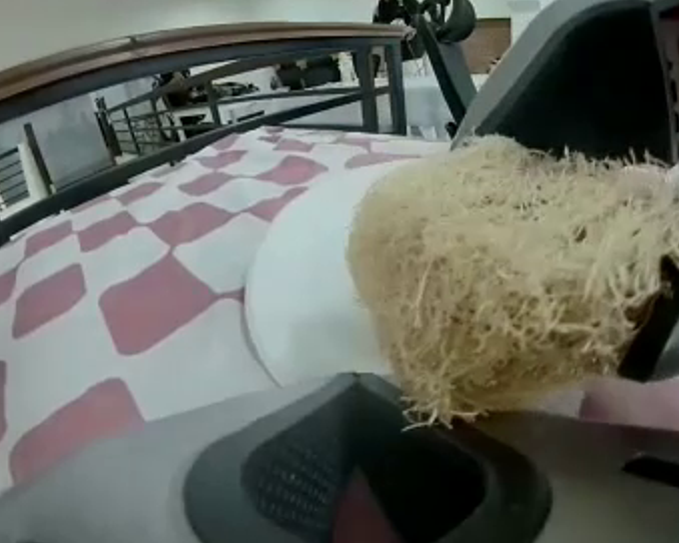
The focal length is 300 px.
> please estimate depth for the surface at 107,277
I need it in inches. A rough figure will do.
8 inches
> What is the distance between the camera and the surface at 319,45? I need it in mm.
706 millimetres
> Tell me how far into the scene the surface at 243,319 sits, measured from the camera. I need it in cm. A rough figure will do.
16 centimetres
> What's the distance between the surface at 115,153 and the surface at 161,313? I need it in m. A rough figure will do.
6.79 metres
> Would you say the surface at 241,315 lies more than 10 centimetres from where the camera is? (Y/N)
Y
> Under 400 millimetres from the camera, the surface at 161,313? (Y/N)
Y
